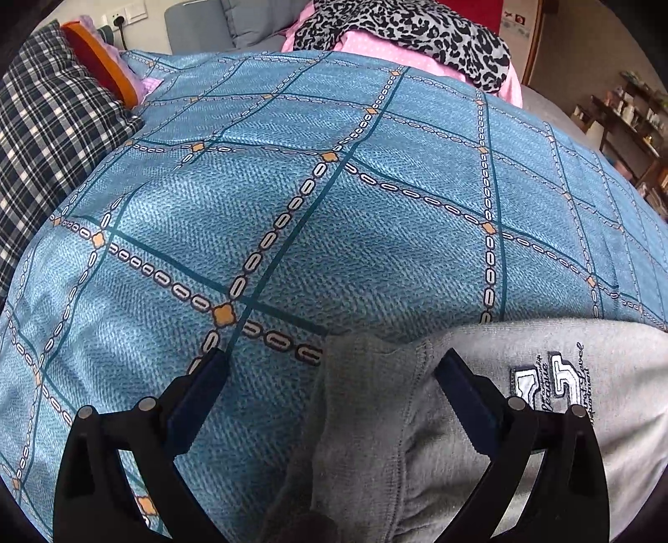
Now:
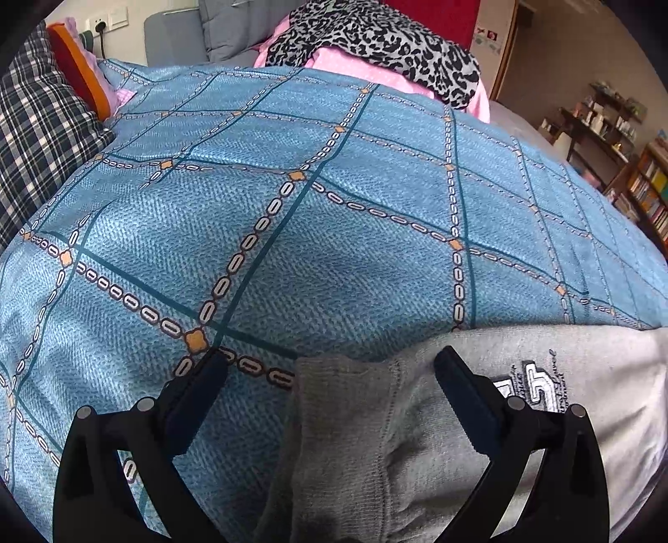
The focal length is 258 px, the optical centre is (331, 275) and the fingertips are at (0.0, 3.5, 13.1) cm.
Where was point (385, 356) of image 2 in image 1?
[414, 336]
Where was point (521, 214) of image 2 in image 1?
[554, 201]
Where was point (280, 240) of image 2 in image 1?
[313, 218]
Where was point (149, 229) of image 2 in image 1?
[182, 210]
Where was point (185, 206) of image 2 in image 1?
[219, 188]
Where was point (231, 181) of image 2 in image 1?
[264, 163]
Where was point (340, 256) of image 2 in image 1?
[373, 235]
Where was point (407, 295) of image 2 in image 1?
[438, 277]
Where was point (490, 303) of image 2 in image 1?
[521, 290]
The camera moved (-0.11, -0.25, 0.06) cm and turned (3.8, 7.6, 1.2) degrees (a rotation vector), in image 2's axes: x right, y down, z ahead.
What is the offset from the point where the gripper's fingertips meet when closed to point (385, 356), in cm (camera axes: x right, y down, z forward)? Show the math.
In image 1: (414, 336)
Lens distortion: small
Without the rotation = (414, 336) rotated by (-3.8, -7.6, -1.2) degrees = (380, 351)
Disparity in x = 380 - 385 = -5 px, too small to triangulate
Depth: about 12.3 cm
Right of the camera: about 2.7 cm
Down from the camera: about 4.0 cm
From the fingertips = (right, down, depth) - fingertips = (2.7, 4.0, 12.3) - (0.0, 3.5, 13.1) = (2.7, 0.5, -0.8) cm
Between the fingers? maybe
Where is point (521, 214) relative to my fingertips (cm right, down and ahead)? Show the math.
In image 1: (554, 201)
Lens distortion: too large to triangulate
Depth: about 22.9 cm
Right of the camera: about 21.8 cm
Down from the camera: about -7.0 cm
From the fingertips = (right, down, depth) - fingertips = (21.8, -7.0, 22.9) - (0.0, 3.5, 13.1) = (21.8, -10.5, 9.8) cm
Between the fingers? no
